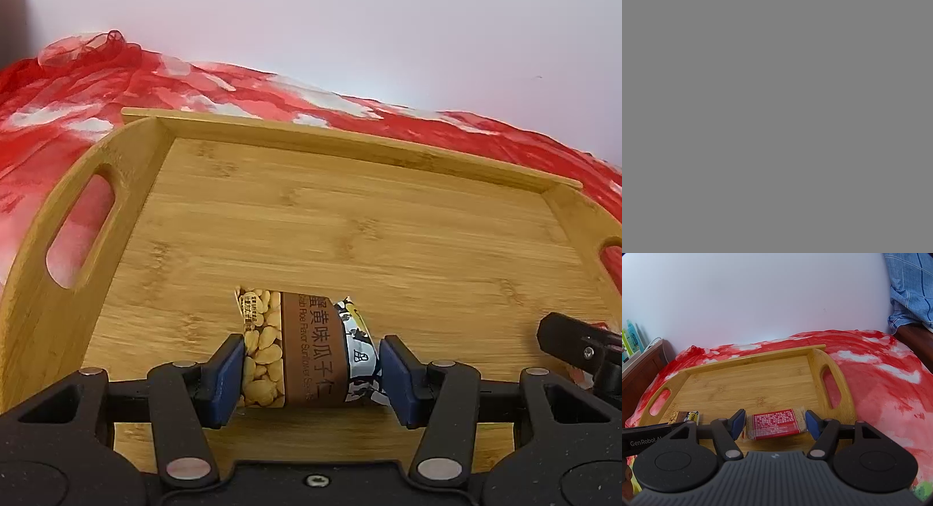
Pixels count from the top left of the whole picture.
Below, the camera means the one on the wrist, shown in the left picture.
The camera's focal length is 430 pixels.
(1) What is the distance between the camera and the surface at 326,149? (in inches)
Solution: 11.8 inches
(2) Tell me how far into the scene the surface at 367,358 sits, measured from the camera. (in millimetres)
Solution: 148 millimetres
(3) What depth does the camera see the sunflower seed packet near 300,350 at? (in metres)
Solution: 0.146 metres
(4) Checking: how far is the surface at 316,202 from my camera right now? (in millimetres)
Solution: 261 millimetres
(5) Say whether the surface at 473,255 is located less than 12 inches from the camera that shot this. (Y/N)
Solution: Y
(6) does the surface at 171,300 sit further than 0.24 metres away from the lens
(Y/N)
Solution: N
